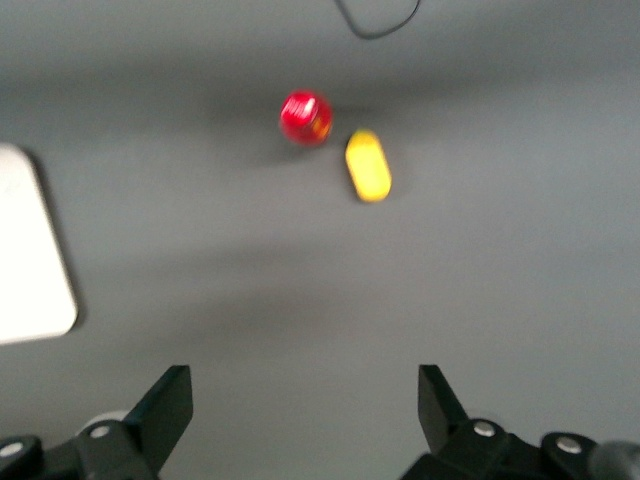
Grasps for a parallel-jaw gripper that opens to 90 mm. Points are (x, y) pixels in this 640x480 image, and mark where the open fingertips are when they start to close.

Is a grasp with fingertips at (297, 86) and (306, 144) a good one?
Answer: Yes

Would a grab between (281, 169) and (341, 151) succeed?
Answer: No

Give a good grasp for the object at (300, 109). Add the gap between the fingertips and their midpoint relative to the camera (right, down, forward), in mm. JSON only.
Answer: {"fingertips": [[276, 137], [332, 100]], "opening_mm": 61, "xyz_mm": [-19, -112, 355]}

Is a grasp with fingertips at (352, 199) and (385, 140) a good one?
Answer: Yes

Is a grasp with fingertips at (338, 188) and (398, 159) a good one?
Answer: Yes

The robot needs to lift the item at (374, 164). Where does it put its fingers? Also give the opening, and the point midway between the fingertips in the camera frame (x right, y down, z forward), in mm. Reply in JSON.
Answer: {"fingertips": [[342, 176], [389, 156]], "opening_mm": 63, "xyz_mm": [52, -93, 484]}

